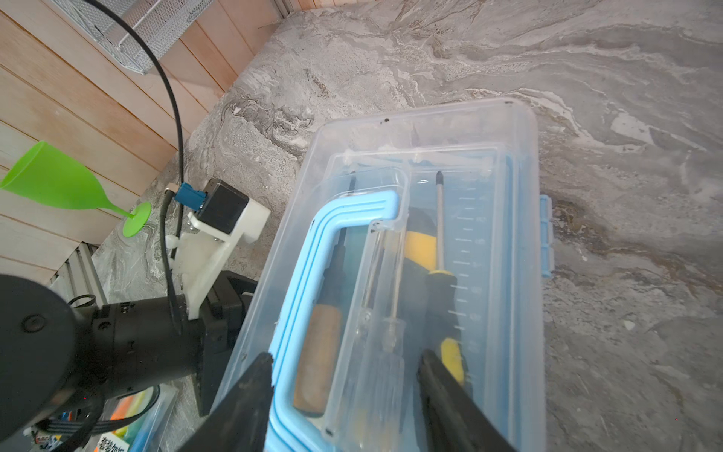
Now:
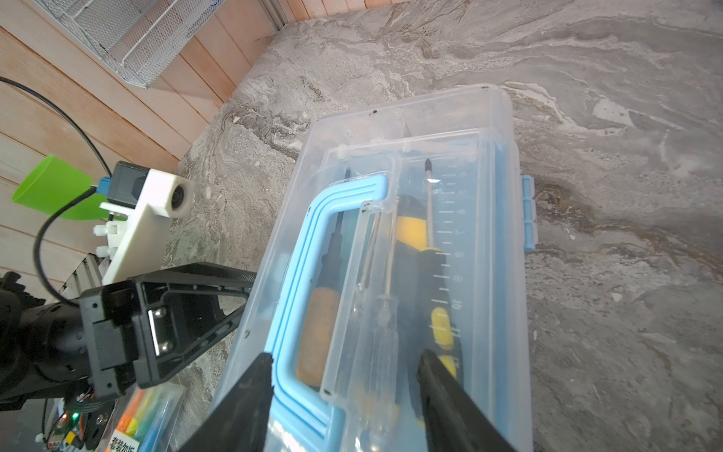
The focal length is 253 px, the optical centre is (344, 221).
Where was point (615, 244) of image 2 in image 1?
[630, 269]
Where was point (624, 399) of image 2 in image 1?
[633, 434]
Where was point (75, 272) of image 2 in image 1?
[67, 261]
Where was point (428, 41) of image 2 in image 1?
[440, 40]
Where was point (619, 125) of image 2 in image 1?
[638, 142]
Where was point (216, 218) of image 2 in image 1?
hidden
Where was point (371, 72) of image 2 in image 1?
[379, 69]
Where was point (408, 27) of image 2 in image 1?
[418, 23]
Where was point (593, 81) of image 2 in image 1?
[613, 94]
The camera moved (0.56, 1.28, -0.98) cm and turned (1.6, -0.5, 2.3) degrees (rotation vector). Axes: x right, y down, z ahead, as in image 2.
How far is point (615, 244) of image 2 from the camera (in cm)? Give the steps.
Match in image 1: (630, 269)
Lens distortion: small
With the camera's turn undone = (630, 269) rotated by (-1.6, 0.5, -2.3) degrees = (638, 265)
Disparity in x = 638 - 615 = 23 px
Pixels from centre = 638 - 344 = 294 px
Depth = (focal length * move right - pixels from centre * move ahead) / disparity = (253 * 0.56 - 294 * (-0.98)) / 23 = (141.68 - (-288.12)) / 23 = 429.8 / 23 = 18.7 cm
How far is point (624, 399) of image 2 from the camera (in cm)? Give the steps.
Match in image 1: (633, 434)
Lens distortion: small, but non-square pixels can throw off triangulation
Estimated depth ≈ 15.5 cm
